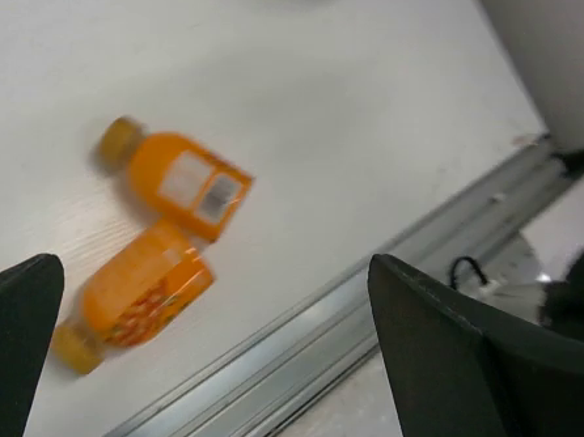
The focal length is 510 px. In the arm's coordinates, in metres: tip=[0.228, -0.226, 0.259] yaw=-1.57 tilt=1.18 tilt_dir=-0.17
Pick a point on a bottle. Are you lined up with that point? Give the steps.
Bottle: at (197, 189)
Spot straight below the gripper: (102, 308)
Error right in the image ≈ 0.059 m
Error up in the image ≈ 0.084 m
Image right, in the arm's axes = (cos(yaw), sin(yaw)) = (cos(-1.57), sin(-1.57)) = (0.001, -1.000)
Image up, in the arm's axes = (-sin(yaw), cos(yaw)) = (1.000, 0.001)
Move = error right * image right + error up * image up = 0.059 * (0.001, -1.000) + 0.084 * (1.000, 0.001) = (0.084, -0.059) m
Goal = tip + move = (0.228, -0.226) + (0.084, -0.059) = (0.312, -0.285) m
Length of the move = sqrt(0.084^2 + (-0.059)^2) = 0.103 m
Lined up (within 0.02 m)? 0.103 >= 0.02, so no
